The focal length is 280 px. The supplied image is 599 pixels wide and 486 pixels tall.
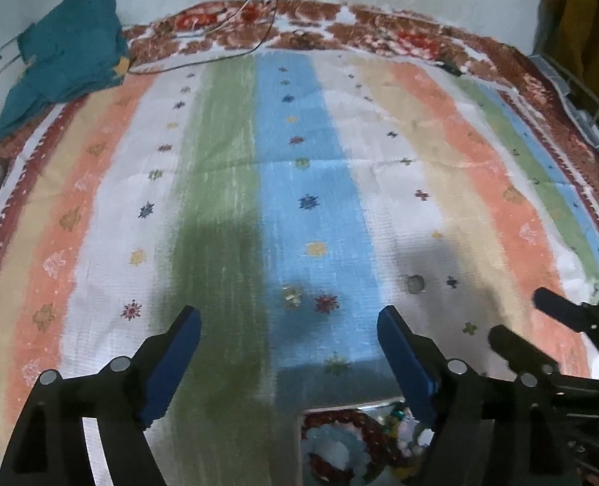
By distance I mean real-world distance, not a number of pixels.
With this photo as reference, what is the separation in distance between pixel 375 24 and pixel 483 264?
2.552ft

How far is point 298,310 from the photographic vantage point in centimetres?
24.3

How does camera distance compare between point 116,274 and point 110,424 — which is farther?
point 116,274

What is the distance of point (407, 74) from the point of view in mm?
528

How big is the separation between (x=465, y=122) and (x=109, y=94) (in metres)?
0.746

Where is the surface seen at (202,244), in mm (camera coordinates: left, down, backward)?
(98, 2, -268)

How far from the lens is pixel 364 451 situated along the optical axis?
0.563 feet

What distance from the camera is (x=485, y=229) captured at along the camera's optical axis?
306mm

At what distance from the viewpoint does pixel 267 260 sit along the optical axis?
267 millimetres

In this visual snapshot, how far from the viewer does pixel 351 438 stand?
0.177 m

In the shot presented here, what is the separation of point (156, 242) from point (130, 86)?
44.2 cm

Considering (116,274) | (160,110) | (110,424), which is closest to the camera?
(110,424)

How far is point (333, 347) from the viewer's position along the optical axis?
0.227 meters

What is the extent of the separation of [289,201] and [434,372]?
0.256 meters

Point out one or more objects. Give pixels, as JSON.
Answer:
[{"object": "teal cloth", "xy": [67, 59]}, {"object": "small silver ring", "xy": [415, 284]}, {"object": "wire rack", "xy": [591, 109]}]

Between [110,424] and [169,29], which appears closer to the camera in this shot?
[110,424]

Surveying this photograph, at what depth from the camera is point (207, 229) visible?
279mm

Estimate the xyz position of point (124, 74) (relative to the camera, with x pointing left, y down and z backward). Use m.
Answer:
(0.420, -0.409, -0.481)
